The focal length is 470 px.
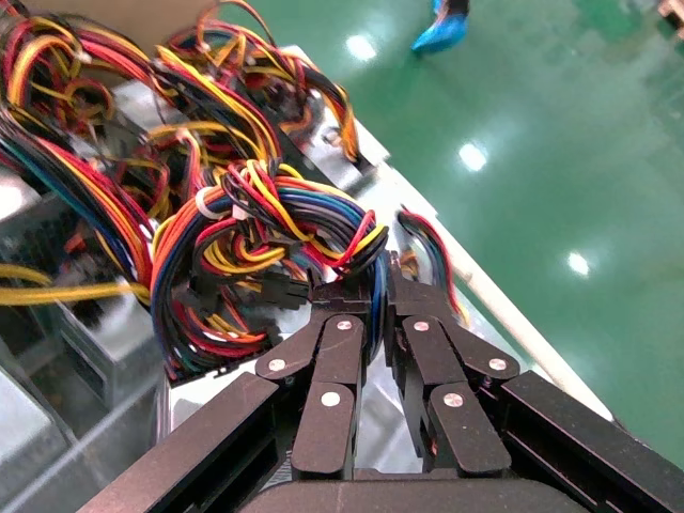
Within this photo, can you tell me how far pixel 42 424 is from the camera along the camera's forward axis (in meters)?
0.23

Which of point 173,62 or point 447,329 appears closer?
point 447,329

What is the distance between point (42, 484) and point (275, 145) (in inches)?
10.82

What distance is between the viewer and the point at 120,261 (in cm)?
24.5

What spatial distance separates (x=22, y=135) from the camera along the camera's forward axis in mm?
215

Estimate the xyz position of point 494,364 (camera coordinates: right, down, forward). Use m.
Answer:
(0.033, 0.024, 0.101)

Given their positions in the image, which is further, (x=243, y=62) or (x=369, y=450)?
(x=369, y=450)

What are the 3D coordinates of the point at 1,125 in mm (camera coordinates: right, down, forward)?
(-155, -60, 212)

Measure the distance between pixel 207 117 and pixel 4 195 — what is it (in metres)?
0.13

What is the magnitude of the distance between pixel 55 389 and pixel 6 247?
0.14 m

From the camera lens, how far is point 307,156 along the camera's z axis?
0.40 metres

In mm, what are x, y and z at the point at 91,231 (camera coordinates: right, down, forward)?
(-139, -14, 257)

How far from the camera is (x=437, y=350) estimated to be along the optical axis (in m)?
0.11

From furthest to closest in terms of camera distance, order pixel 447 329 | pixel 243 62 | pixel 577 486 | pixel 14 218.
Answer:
pixel 243 62 → pixel 14 218 → pixel 447 329 → pixel 577 486

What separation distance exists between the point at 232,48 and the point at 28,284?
0.681 feet

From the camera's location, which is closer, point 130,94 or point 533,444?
point 533,444

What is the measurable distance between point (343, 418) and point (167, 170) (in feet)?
0.89

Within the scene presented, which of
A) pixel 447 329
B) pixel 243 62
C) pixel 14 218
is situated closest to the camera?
pixel 447 329

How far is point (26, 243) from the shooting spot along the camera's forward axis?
27.9cm

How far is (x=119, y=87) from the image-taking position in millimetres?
348

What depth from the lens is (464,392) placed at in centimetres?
9.1

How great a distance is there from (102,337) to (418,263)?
0.34 m

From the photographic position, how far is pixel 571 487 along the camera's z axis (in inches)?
3.26
